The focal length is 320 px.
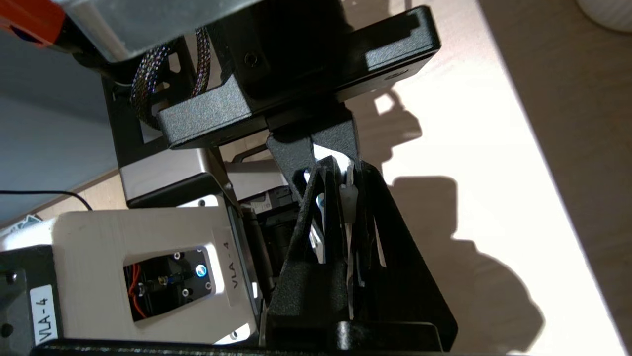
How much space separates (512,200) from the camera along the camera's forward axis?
0.250m

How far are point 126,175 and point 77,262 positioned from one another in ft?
0.908

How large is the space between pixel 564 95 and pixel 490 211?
0.347 feet

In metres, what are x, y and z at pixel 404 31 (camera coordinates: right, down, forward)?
(0.031, -0.053, 0.116)

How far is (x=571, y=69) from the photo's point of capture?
0.247 meters

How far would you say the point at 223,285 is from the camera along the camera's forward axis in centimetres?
38.4

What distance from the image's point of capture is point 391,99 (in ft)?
0.939

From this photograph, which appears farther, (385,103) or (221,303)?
(221,303)

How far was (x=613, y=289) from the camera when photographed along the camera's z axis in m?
0.227

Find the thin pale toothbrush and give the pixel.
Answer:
(348, 202)

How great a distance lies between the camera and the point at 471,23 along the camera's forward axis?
271mm

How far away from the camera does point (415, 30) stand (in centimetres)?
11.5

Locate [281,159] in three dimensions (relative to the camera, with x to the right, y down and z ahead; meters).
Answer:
(-0.017, -0.008, 0.148)

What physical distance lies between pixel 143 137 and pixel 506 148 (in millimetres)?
476

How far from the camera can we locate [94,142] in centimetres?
102.4

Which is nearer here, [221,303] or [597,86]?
[597,86]

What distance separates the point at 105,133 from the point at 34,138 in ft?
0.596

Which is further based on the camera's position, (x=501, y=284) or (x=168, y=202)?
(x=168, y=202)
